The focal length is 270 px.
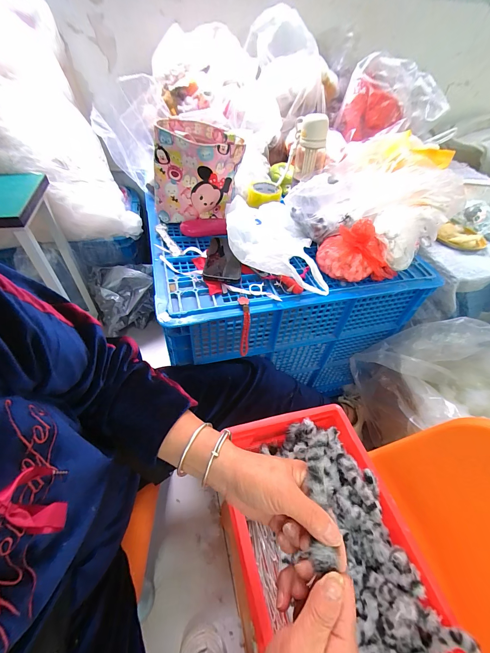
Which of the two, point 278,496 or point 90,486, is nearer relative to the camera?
point 278,496

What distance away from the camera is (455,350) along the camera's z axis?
655 millimetres

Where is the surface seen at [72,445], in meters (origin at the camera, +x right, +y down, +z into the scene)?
(-0.168, 0.116, 0.265)

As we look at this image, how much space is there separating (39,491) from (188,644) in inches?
23.78

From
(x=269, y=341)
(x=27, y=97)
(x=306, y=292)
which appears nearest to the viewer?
(x=306, y=292)

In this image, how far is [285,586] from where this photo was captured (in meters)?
0.252

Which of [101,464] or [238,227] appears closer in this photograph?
[101,464]

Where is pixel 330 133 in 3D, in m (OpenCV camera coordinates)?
(0.294, -0.666, 0.938)

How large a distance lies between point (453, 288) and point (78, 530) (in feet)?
2.706

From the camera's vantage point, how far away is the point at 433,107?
0.909 m

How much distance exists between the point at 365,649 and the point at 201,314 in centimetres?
51.6

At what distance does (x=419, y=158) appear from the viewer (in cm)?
59.6

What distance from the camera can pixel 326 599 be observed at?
0.215m

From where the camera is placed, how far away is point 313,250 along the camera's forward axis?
68.9 centimetres

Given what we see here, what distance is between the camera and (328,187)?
55.6cm

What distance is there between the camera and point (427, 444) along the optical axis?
0.433 metres

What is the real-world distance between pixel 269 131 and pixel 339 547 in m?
1.002

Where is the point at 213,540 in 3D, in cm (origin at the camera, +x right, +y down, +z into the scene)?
(-8.0, 54.4, 69.4)

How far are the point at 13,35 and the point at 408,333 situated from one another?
1222 millimetres

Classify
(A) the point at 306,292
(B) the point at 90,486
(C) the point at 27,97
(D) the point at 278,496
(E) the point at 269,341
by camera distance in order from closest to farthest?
(D) the point at 278,496 → (B) the point at 90,486 → (A) the point at 306,292 → (E) the point at 269,341 → (C) the point at 27,97

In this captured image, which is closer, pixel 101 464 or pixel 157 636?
pixel 101 464

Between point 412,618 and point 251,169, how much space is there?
3.128 feet

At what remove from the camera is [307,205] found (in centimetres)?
60.4
